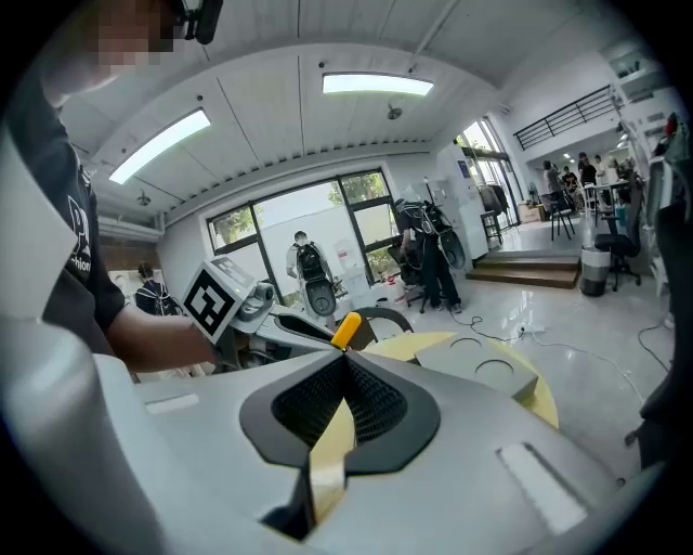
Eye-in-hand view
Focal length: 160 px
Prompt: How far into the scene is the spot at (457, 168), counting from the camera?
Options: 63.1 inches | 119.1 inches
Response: 119.1 inches

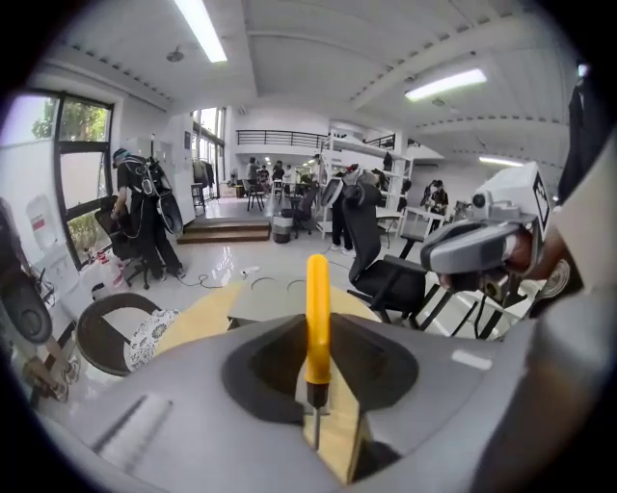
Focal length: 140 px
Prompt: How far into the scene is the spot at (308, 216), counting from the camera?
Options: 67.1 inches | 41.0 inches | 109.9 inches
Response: 109.9 inches

